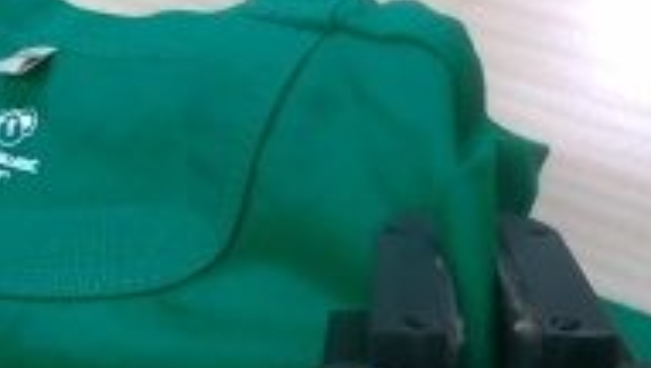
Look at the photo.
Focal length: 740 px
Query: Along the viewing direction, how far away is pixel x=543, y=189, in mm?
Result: 245 mm
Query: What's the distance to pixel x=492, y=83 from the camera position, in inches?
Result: 11.0 in
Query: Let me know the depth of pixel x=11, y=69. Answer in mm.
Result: 179 mm
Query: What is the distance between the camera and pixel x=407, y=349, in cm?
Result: 7.5 cm
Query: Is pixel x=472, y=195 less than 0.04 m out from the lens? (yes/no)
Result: no
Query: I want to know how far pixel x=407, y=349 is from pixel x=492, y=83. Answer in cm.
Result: 22.0 cm
